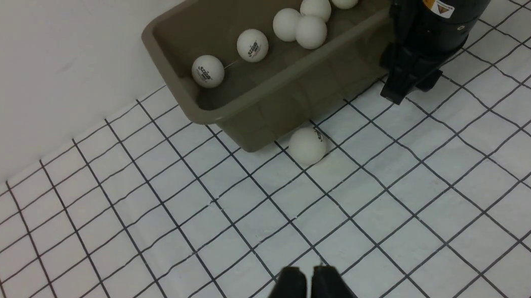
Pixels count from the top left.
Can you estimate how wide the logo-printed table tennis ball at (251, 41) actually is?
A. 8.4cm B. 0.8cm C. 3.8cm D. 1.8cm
C
